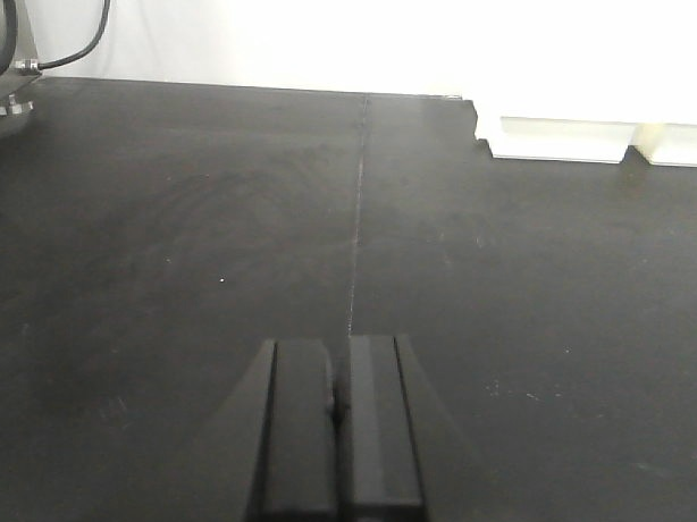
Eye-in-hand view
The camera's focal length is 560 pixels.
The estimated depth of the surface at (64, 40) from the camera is 29.7 inches.
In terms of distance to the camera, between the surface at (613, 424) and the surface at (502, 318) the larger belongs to the surface at (502, 318).
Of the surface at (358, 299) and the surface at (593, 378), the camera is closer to the surface at (593, 378).
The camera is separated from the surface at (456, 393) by 12.5 inches.
